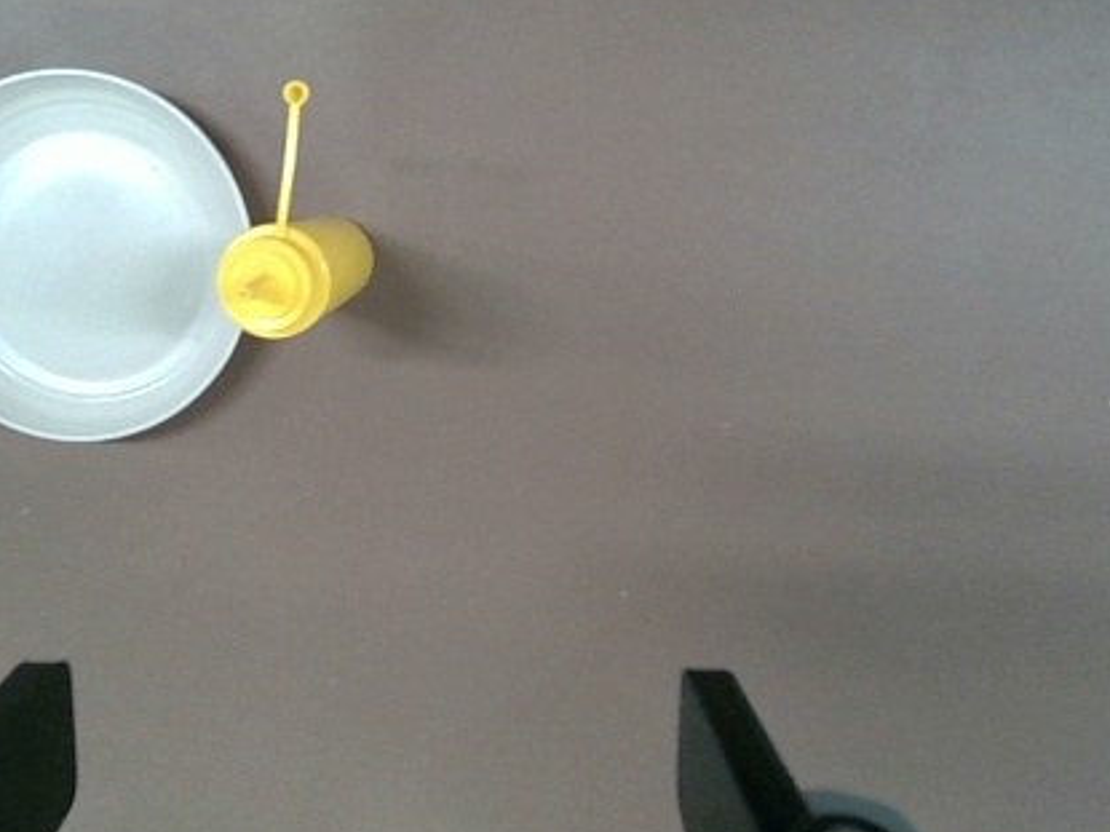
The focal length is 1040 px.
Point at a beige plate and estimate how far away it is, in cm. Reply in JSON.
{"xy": [68, 255], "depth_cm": 56.8}
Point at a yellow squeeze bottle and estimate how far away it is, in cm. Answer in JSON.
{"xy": [290, 276], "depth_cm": 42.4}
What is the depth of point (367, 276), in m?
0.551
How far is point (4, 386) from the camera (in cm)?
57.3
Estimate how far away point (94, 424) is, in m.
0.568
